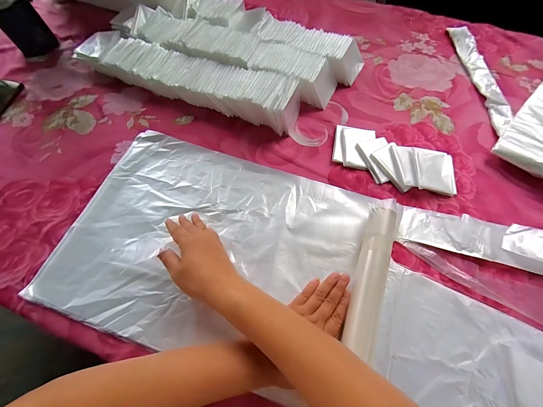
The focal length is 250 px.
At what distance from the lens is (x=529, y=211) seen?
40.9 centimetres

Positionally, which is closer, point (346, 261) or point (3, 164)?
point (346, 261)

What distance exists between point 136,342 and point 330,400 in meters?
0.247

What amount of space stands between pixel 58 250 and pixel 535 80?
3.124ft

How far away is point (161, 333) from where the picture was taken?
33.0cm

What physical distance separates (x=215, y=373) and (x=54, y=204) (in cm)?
36.8

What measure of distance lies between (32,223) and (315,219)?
439 millimetres

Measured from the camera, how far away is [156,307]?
0.340 m

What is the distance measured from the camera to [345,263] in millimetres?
364

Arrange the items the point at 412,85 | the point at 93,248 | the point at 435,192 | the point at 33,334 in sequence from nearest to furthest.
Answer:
1. the point at 93,248
2. the point at 435,192
3. the point at 412,85
4. the point at 33,334

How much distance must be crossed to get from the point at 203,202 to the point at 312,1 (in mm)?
626

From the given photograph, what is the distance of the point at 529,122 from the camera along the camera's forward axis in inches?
18.52

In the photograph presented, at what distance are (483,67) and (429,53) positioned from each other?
4.46 inches

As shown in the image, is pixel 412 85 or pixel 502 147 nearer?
pixel 502 147

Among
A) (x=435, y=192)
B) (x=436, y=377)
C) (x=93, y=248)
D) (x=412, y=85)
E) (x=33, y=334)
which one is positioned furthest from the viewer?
(x=33, y=334)

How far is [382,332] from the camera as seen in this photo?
12.96 inches

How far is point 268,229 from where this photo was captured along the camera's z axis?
0.390 metres

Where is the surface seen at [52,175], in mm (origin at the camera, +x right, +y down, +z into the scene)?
(-369, -47, 425)

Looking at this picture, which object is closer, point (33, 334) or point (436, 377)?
point (436, 377)

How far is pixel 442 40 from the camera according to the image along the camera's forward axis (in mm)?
590

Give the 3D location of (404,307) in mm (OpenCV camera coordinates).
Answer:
(182, 142, 343)

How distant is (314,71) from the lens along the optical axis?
47.5cm

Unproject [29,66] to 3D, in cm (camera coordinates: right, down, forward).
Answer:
(-50.6, -28.6, 52.6)
